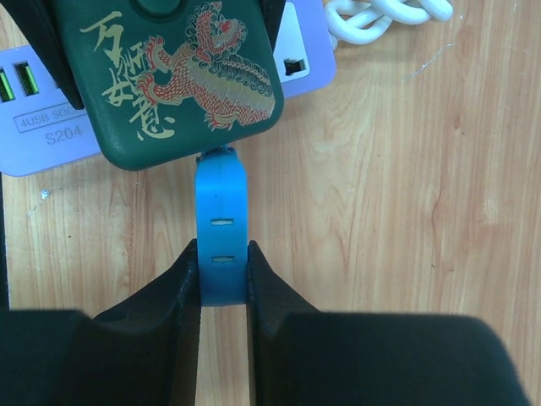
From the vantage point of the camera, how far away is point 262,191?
206 mm

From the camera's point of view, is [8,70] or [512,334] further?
[512,334]

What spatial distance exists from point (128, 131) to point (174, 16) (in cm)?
3.4

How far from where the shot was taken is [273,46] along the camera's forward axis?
118 mm

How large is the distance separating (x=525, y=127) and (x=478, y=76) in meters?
0.051

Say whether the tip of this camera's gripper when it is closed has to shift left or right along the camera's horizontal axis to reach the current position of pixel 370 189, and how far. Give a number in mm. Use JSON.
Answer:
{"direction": "right", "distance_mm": 79}

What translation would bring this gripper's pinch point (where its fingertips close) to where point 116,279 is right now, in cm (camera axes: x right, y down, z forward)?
(-6.4, 2.2, 3.9)

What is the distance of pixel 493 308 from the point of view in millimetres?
268

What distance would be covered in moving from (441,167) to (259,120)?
0.174 metres

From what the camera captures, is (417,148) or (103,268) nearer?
(103,268)

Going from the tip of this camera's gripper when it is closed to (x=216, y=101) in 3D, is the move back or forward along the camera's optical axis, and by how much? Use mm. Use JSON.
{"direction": "back", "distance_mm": 46}

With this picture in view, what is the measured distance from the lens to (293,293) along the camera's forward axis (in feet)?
0.297

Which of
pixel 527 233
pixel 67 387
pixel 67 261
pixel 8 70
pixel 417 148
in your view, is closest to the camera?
pixel 67 387

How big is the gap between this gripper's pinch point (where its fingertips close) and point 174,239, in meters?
0.057

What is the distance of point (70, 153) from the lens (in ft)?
0.475

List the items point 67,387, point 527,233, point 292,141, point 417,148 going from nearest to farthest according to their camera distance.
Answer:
1. point 67,387
2. point 292,141
3. point 417,148
4. point 527,233

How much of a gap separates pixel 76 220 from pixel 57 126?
0.180 feet

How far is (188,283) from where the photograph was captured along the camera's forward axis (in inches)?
3.84

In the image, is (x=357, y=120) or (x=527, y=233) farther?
(x=527, y=233)

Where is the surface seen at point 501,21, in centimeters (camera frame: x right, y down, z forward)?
(14.6, -11.5, 24.1)

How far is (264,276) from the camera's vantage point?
10.2 cm

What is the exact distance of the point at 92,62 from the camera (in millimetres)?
92

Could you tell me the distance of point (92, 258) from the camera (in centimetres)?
18.2

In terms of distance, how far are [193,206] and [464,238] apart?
182 mm

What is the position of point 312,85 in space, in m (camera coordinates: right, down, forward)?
(0.019, -0.055, 0.173)

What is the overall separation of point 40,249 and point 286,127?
14.5 cm

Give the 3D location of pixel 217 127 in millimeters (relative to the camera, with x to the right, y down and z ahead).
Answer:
(-15, -22, 103)
